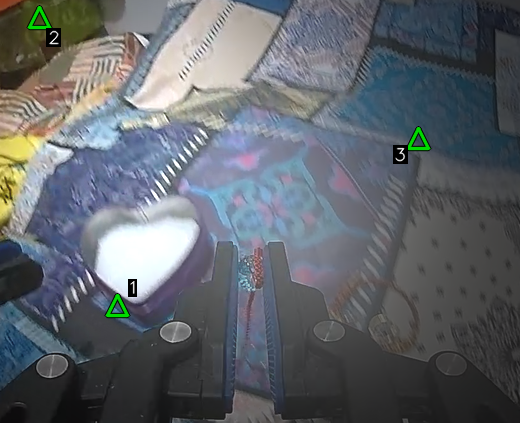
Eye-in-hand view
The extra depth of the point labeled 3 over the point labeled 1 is 15.7 cm.
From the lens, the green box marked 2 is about 127.4 cm away.
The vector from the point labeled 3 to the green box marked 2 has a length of 153.4 cm.
